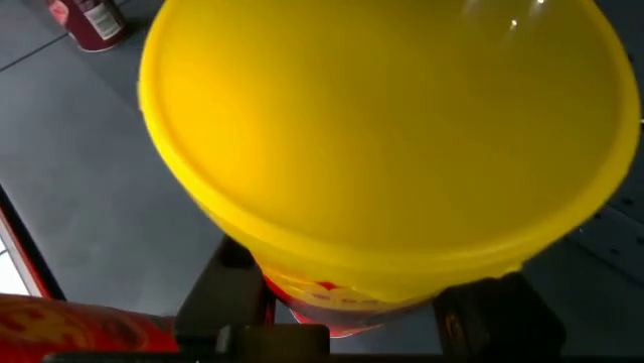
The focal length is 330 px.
How far back from the lens is the spot at pixel x=102, y=192? Give it in centimeters.
=> 29.4 cm
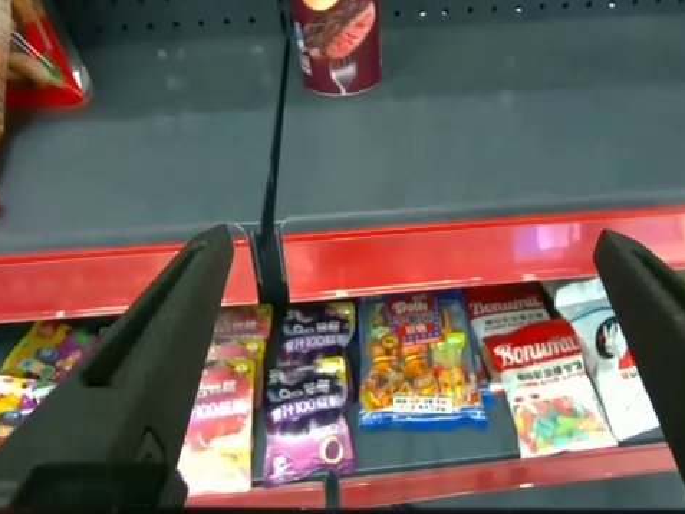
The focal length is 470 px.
How far back from the lens is the spot at pixel x=644, y=194? Give it in centimeters.
=> 26.6 cm
